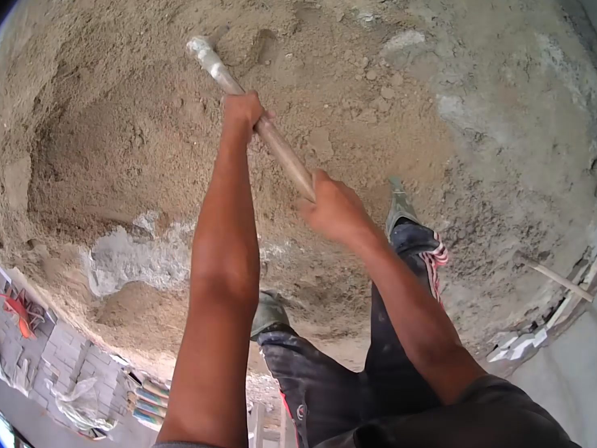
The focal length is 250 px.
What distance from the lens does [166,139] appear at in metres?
0.70

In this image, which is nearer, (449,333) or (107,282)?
(449,333)

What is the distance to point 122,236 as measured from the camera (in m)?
0.80

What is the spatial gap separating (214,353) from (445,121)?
3.061 ft

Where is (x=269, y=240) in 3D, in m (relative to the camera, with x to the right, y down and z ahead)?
(-0.092, 0.050, 0.775)

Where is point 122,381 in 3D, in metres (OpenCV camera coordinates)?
(-2.096, 1.745, 1.900)

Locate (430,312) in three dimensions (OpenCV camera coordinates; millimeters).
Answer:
(168, 113, 274)

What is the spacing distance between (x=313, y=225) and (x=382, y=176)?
1.272ft

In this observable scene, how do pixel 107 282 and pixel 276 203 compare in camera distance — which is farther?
pixel 107 282

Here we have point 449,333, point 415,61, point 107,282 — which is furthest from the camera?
point 107,282

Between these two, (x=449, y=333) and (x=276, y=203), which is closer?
(x=449, y=333)

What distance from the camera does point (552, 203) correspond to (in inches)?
30.53

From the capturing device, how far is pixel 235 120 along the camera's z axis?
0.35 metres

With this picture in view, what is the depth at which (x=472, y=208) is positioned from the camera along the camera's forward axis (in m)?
0.88

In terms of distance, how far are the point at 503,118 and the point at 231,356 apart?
1043 mm

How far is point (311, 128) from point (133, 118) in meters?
0.61

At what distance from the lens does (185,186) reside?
31.86 inches

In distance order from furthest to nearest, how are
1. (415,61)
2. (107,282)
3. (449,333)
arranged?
(107,282), (415,61), (449,333)

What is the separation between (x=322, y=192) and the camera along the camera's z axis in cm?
34.4

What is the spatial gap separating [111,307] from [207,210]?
1226 millimetres

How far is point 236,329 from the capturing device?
0.742 feet

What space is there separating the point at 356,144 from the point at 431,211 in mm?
528

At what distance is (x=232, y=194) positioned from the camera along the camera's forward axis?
312 mm
